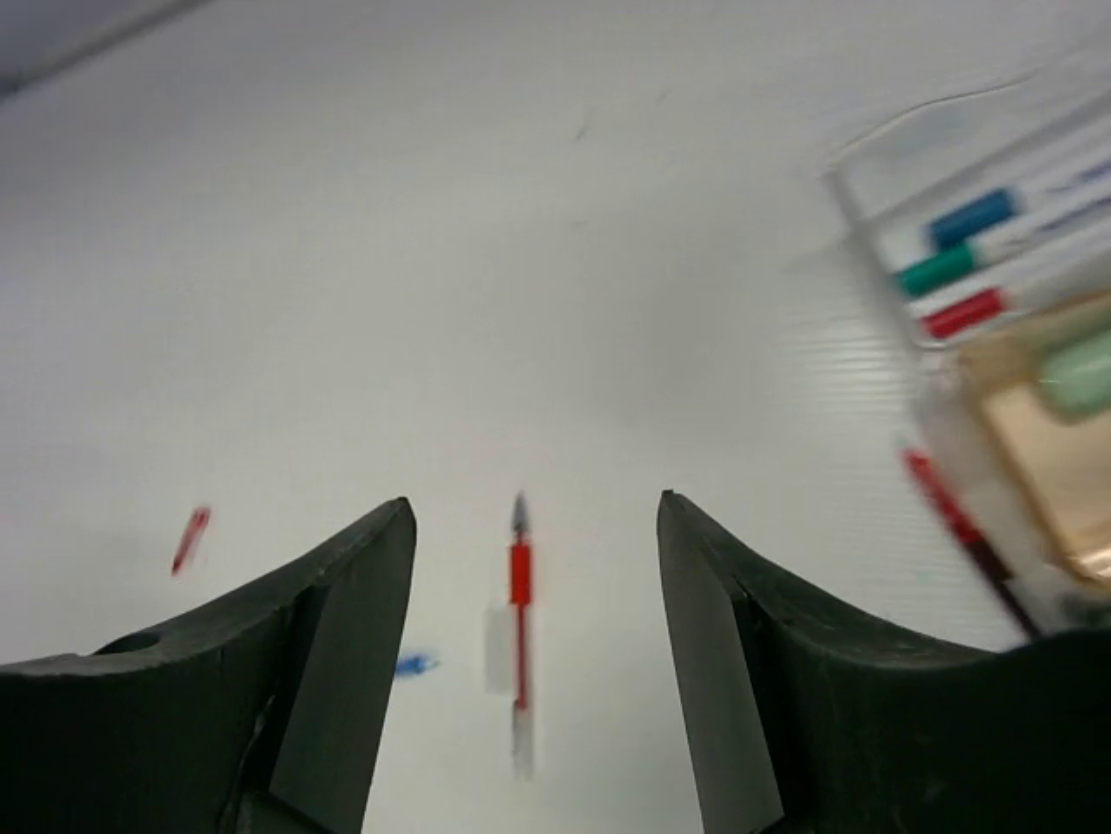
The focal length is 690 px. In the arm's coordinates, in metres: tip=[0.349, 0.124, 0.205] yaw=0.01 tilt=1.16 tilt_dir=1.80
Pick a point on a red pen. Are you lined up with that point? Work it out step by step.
Red pen: at (523, 537)
Spot straight below the gripper: (736, 547)
Gap right in the picture ≈ -0.108 m
Gap up in the picture ≈ 0.008 m
Picture right, in the arm's axes = (cos(yaw), sin(yaw)) = (cos(0.01), sin(0.01)) = (1.000, 0.010)
Picture up, in the arm's axes = (-sin(yaw), cos(yaw)) = (-0.010, 1.000)
Move = gap right × picture right + gap up × picture up = -0.108 × (1.000, 0.010) + 0.008 × (-0.010, 1.000) = (-0.108, 0.007) m
Target = tip + move = (0.349, 0.124) + (-0.108, 0.007) = (0.241, 0.131) m
Distance to move = √((-0.108)² + 0.007²) = 0.108 m
Lined up (within 0.02 m)? 0.108 ≥ 0.02, so no
